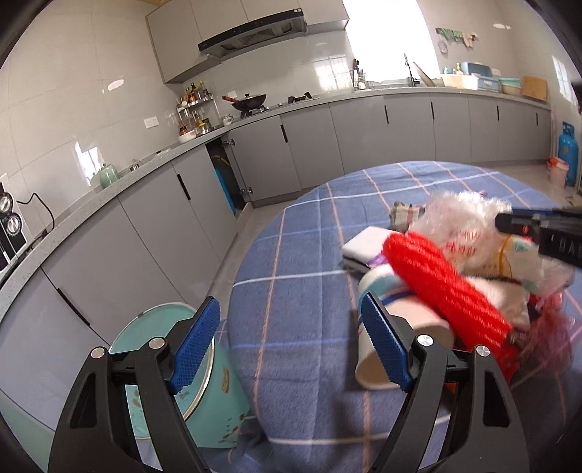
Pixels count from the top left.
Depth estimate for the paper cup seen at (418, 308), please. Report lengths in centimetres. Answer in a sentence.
The estimated depth of the paper cup seen at (418, 308) from the camera is 12.1 centimetres.

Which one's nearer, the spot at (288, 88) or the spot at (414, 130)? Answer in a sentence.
Of the spot at (288, 88) and the spot at (414, 130), nearest the camera position is the spot at (414, 130).

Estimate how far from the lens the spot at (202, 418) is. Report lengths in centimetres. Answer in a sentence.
The depth of the spot at (202, 418) is 17.2 centimetres.

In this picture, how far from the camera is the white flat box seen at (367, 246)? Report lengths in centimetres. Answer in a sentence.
The range from the camera to the white flat box seen at (367, 246) is 24.8 centimetres.

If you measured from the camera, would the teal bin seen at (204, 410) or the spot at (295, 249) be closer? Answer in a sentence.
Out of the teal bin seen at (204, 410) and the spot at (295, 249), closest to the camera is the teal bin seen at (204, 410).

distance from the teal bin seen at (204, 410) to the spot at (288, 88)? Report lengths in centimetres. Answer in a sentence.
The segment joining the teal bin seen at (204, 410) and the spot at (288, 88) has a length of 237.6 centimetres.

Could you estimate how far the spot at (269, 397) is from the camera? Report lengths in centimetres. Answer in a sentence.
The depth of the spot at (269, 397) is 15.0 centimetres.

